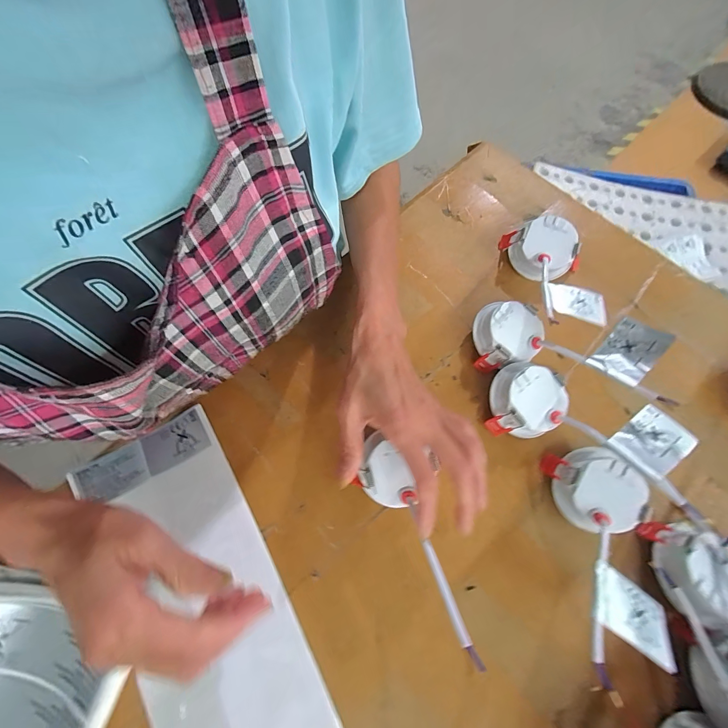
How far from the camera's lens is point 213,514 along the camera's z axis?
28.5 cm

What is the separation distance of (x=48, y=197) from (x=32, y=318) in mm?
53

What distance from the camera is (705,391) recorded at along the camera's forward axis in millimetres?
337

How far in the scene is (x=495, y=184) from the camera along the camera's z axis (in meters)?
0.422

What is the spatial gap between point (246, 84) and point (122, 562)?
25.0 centimetres

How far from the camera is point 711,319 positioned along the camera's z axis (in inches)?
14.06

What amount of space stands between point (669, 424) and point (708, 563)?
11.1cm

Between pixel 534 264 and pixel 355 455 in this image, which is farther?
pixel 534 264

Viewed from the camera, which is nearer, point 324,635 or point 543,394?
point 324,635

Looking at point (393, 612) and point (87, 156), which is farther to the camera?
point (393, 612)

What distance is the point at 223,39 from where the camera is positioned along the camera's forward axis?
0.429ft

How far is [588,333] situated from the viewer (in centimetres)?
36.5

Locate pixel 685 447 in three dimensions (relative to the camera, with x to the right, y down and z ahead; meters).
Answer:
(0.248, 0.064, 0.250)

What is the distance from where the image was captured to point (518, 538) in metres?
0.285

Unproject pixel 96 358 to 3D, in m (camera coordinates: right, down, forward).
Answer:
(-0.139, -0.003, 0.167)

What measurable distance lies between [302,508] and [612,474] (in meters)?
0.269

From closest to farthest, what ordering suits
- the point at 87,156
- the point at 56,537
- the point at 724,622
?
the point at 87,156, the point at 56,537, the point at 724,622

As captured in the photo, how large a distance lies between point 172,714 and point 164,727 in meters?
0.014

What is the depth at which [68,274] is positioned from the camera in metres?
0.150

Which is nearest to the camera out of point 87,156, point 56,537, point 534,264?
point 87,156

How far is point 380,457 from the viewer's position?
27.6 centimetres

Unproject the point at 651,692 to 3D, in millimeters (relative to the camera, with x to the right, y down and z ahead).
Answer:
(220, 251, 248)

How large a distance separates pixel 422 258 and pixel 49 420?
1.171ft
